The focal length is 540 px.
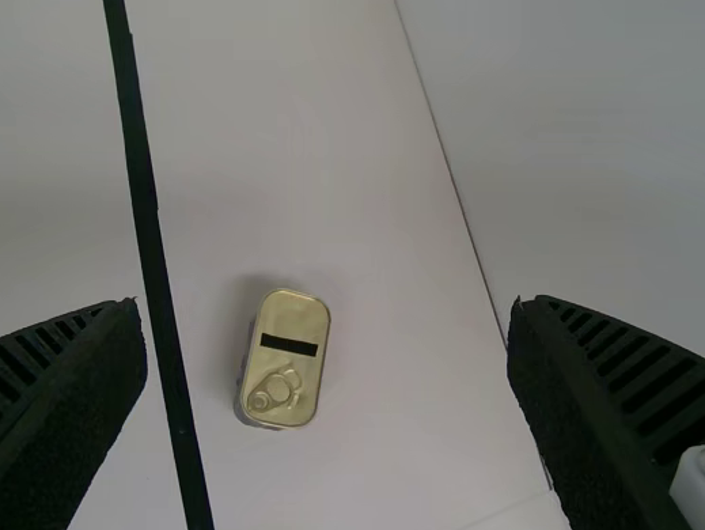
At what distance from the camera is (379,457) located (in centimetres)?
43.9

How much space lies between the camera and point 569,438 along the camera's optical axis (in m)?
0.083

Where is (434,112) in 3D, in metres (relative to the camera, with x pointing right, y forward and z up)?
(0.092, 0.602, 0.172)

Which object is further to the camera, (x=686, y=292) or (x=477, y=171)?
(x=477, y=171)

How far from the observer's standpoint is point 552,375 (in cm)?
9.0

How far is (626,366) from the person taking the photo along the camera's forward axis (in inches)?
3.30

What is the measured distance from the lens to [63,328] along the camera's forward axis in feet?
0.331

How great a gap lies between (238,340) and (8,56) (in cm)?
29.8

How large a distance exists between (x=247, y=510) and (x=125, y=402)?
0.320 metres

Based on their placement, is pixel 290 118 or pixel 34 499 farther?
pixel 290 118

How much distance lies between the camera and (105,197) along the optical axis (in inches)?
16.92

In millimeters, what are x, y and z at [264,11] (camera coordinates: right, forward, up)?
(-92, 562, 264)

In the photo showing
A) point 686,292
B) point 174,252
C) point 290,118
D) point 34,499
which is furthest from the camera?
point 290,118

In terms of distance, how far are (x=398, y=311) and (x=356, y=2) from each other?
0.371 m

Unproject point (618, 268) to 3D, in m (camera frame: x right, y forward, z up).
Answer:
(0.209, 0.412, -0.003)

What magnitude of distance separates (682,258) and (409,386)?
0.238m

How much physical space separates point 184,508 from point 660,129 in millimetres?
429

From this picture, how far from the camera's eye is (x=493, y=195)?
1.739 ft

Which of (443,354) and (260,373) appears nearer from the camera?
(260,373)

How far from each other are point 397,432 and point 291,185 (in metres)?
0.242

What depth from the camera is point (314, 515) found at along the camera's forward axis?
1.323 ft

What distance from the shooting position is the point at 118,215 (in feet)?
1.407

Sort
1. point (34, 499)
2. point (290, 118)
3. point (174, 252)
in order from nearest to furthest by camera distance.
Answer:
point (34, 499)
point (174, 252)
point (290, 118)
